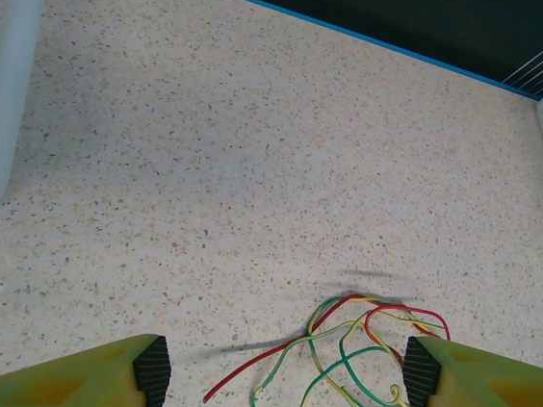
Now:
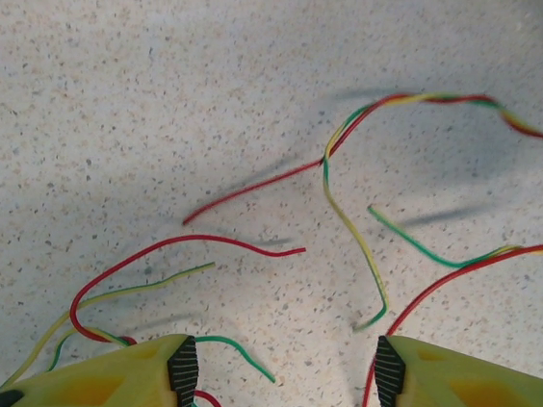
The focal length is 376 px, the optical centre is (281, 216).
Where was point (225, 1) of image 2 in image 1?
[329, 119]
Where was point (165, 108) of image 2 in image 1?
[269, 200]
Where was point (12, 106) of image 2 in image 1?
[156, 166]
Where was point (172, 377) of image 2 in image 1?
on the gripper
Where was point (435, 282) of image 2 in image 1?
hidden
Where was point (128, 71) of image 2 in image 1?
[248, 160]
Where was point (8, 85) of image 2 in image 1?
[156, 146]
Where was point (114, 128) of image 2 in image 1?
[229, 207]
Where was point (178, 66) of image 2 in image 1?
[285, 167]
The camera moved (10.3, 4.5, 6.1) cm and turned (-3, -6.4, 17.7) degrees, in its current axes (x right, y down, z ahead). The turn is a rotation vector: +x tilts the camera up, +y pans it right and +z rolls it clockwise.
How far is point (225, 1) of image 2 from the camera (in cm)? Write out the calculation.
Same point in image 1: (329, 119)
Lens distortion: small
With the camera's turn undone = (329, 119) rotated by (3, 6.4, -17.7) degrees = (337, 79)
Disparity in x = 337 − 225 = 112 px
Pixels from centre = 337 − 281 = 56 px
Depth = (focal length × move right − pixels from centre × move ahead) / disparity = (376 × 10.3 − 56 × 6.1) / 112 = (3872.8 − 341.6) / 112 = 3531.2 / 112 = 31.5 cm
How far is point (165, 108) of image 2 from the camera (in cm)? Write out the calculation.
Same point in image 1: (269, 200)
Lens distortion: small
With the camera's turn undone = (269, 200) rotated by (3, 6.4, -17.7) degrees = (303, 178)
Disparity in x = 303 − 165 = 138 px
Pixels from centre = 303 − 281 = 22 px
Depth = (focal length × move right − pixels from centre × move ahead) / disparity = (376 × 10.3 − 22 × 6.1) / 138 = (3872.8 − 134.2) / 138 = 3738.6 / 138 = 27.1 cm
